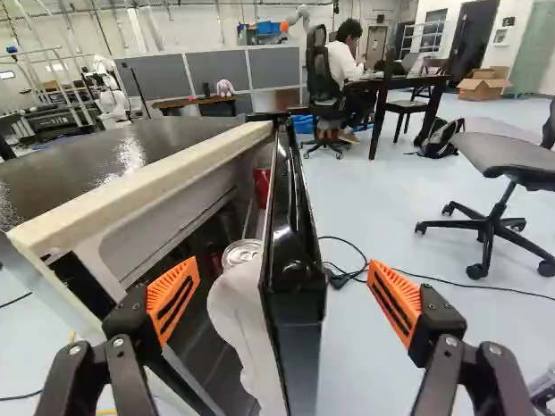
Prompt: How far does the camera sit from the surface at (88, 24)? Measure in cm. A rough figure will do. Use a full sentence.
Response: The estimated depth of the surface at (88, 24) from the camera is 517 centimetres.

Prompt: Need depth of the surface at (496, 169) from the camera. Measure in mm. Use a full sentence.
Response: In this image, the depth of the surface at (496, 169) is roughly 794 millimetres.

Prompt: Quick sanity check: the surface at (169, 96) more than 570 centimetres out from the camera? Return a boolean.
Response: false

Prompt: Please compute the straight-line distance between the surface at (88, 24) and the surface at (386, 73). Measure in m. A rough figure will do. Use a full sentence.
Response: The distance of the surface at (88, 24) from the surface at (386, 73) is about 7.13 metres.

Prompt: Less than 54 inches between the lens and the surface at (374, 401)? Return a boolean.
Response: true

